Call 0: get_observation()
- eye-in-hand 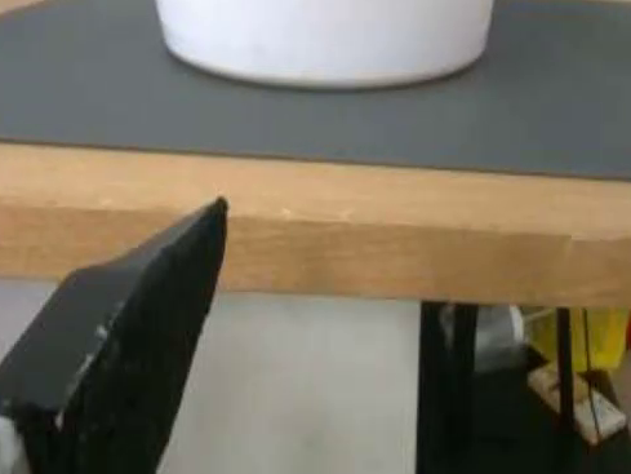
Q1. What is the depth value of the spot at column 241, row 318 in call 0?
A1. I'd say 106.6 centimetres.

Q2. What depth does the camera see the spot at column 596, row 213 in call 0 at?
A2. Its depth is about 21.6 centimetres.

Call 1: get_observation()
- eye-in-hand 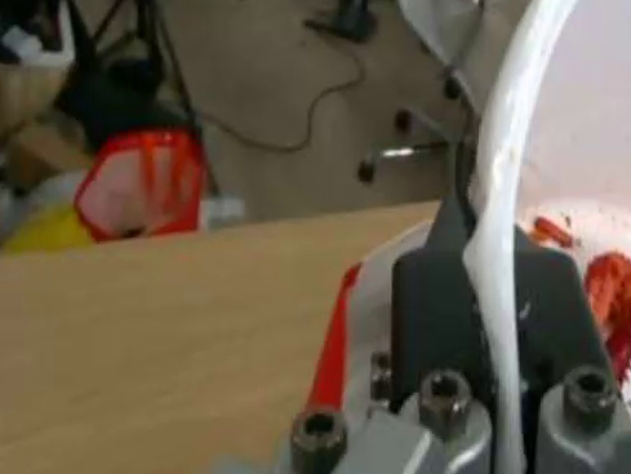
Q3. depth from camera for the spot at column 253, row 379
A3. The spot at column 253, row 379 sits about 56.7 centimetres away.

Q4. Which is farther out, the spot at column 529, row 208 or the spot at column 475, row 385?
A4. The spot at column 529, row 208.

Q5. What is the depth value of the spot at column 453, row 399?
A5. Roughly 9.3 centimetres from the viewpoint.

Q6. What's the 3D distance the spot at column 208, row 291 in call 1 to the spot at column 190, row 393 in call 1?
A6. That's roughly 9.6 centimetres.

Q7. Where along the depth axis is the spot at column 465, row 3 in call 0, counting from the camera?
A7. Maybe 32.8 centimetres.

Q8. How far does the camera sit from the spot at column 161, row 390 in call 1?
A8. 54.4 centimetres, roughly.

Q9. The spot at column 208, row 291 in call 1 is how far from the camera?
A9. Roughly 62.2 centimetres from the viewpoint.

